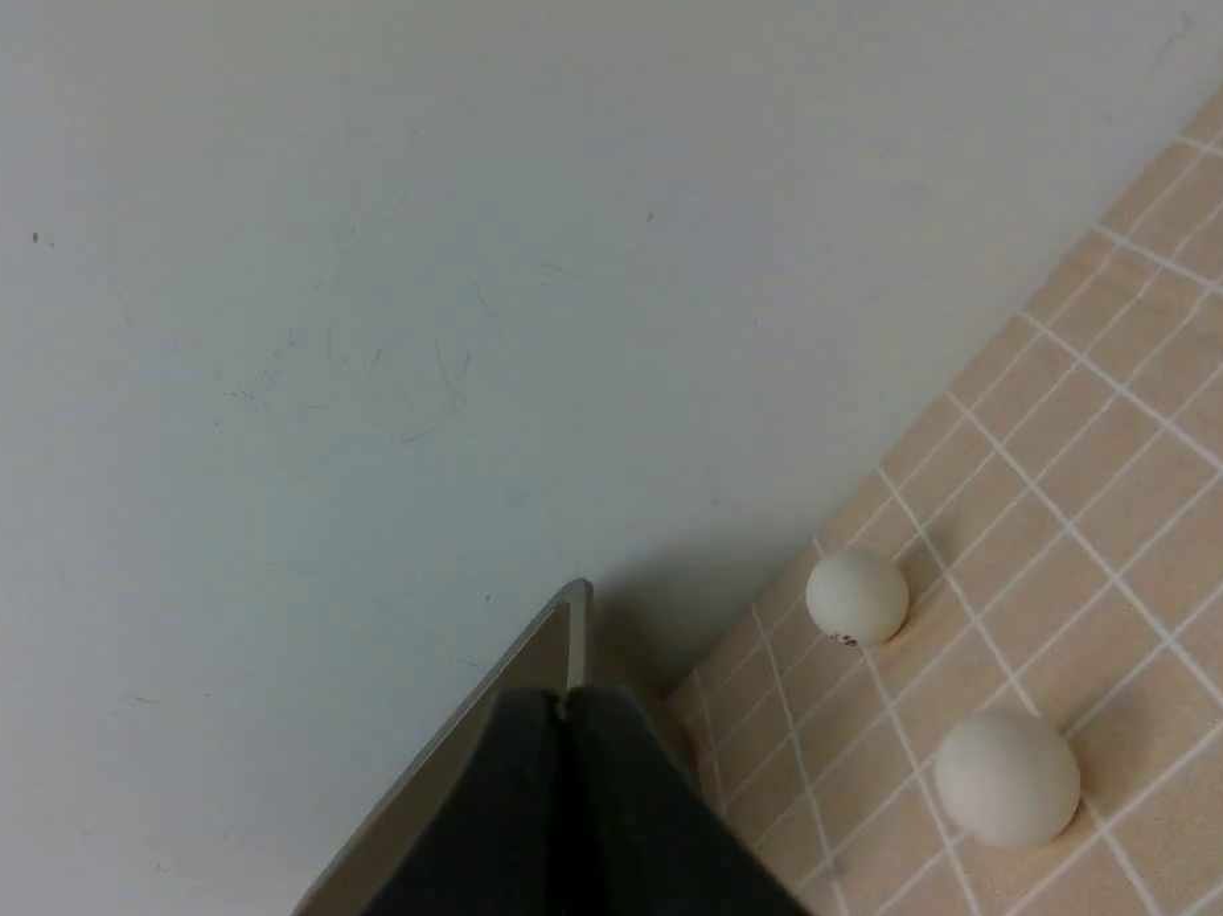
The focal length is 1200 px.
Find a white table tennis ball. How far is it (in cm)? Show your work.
Position in the image: (1006, 772)
Endpoints: (1007, 710), (1007, 846)
Size in pixels = 846 − 710 = 136 px
Physical size ≈ 3.8 cm
Depth = focal length × physical size / size in pixels = 1200 × 3.8 / 136 = 33.5 cm
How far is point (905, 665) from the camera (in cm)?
47.2
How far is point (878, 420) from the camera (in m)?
0.59
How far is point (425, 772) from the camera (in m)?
0.65
